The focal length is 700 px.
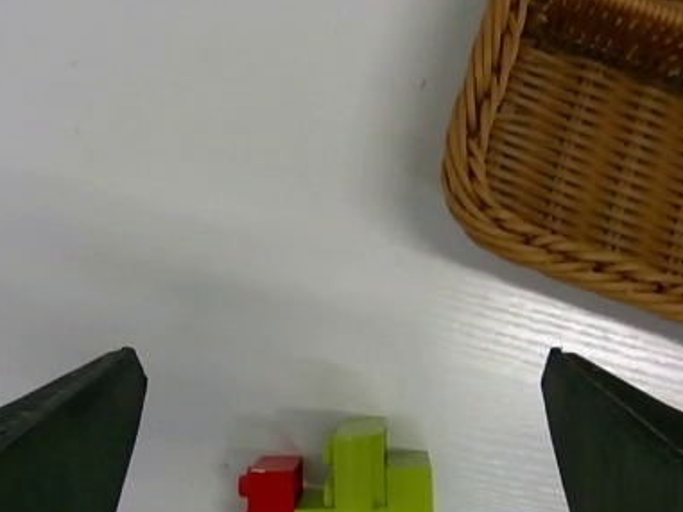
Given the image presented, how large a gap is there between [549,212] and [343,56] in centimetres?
11.8

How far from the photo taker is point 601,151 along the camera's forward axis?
0.309 metres

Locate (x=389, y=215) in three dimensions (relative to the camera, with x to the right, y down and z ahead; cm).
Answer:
(2.2, -1.8, 32.1)

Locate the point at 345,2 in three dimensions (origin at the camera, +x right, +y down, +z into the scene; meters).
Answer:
(0.002, -0.117, 0.329)

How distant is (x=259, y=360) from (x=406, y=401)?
2.73 inches

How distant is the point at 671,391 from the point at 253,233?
0.202 m

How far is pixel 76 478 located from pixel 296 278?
0.208 m

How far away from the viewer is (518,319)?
31.4cm

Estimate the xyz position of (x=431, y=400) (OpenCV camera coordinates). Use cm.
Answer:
(4.1, 6.5, 31.4)

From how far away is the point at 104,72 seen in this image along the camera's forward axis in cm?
33.5

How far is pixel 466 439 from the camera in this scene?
0.312 meters

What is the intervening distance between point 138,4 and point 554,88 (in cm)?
19.6

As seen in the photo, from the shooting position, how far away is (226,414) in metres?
0.321

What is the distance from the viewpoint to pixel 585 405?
12.1 centimetres

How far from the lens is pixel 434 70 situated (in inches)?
12.78

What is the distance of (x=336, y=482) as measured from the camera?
271mm

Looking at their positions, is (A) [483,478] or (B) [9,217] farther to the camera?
(B) [9,217]

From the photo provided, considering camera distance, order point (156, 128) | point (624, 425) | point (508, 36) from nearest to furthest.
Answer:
point (624, 425), point (508, 36), point (156, 128)

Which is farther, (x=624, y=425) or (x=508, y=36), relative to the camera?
(x=508, y=36)

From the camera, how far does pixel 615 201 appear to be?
1.008 ft

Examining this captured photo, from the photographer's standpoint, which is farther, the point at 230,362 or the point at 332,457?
the point at 230,362

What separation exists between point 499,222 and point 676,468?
180 millimetres

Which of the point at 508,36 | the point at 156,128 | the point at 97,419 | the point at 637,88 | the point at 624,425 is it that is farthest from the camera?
the point at 156,128
